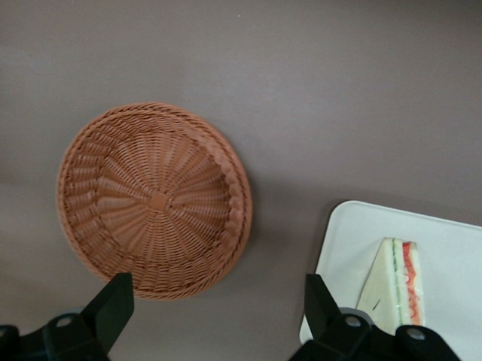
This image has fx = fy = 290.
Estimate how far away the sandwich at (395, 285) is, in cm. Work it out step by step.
True span ≈ 8.5 cm
Opposite edges: (362, 288), (421, 283)
Span in pixels = √((421 - 362)² + (288 - 283)²) = 59 px
Distance = focal length · true span / span in pixels = 290 · 8.5 / 59 = 41.8 cm
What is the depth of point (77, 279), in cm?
51.3
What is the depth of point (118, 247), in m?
0.479
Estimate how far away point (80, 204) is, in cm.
45.4
